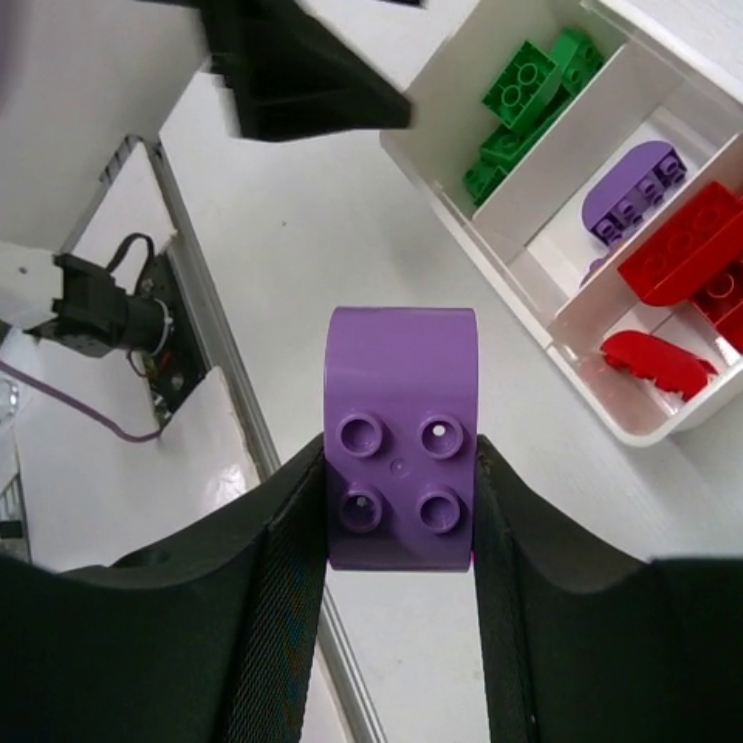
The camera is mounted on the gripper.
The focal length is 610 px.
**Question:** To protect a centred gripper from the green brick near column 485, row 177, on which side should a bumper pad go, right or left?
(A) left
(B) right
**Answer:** (B) right

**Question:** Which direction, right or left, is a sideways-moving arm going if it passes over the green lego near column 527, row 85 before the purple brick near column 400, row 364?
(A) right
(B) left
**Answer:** (B) left

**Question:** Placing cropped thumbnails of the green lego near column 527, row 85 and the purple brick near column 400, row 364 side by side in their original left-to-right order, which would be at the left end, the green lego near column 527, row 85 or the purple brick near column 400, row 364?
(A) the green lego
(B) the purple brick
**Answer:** (B) the purple brick

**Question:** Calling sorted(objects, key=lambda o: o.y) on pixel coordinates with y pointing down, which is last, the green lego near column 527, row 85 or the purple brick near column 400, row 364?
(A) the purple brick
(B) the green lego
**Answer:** (A) the purple brick

